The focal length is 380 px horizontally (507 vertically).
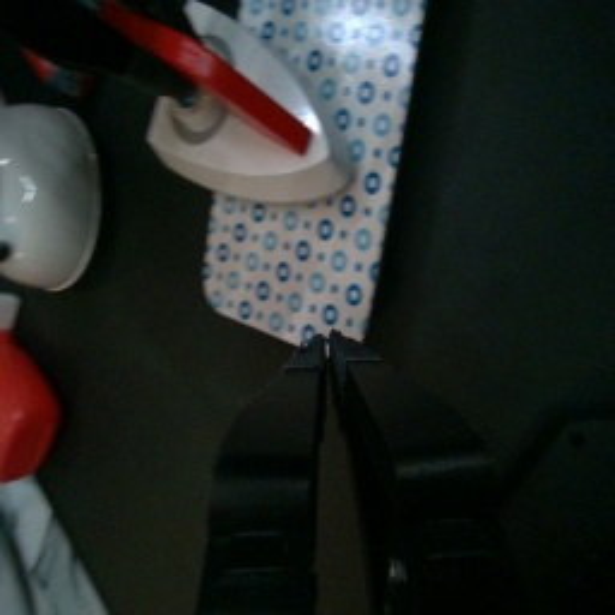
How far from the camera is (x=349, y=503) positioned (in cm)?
24.5

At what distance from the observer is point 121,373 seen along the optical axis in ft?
1.091

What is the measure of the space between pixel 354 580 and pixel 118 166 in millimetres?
313

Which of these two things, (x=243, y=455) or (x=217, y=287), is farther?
(x=217, y=287)

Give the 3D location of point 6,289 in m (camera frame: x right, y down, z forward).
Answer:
(-0.329, -0.013, 0.405)

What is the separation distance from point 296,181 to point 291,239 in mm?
35

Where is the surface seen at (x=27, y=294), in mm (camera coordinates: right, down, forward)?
(-294, -8, 390)

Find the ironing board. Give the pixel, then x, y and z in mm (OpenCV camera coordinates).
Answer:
(313, 241), at (3, -27, 217)

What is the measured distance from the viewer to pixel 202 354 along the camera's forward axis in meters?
0.294

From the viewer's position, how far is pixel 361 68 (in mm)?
203

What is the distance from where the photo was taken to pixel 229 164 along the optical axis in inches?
8.14

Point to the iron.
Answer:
[241,121]

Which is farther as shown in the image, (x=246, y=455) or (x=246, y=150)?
(x=246, y=150)

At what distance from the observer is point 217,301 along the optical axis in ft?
0.809

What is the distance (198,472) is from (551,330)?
0.254 m

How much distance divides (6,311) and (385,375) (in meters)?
0.436

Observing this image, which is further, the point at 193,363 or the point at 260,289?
the point at 193,363

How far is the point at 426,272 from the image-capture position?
22.4 centimetres

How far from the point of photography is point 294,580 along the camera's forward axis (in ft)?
0.217
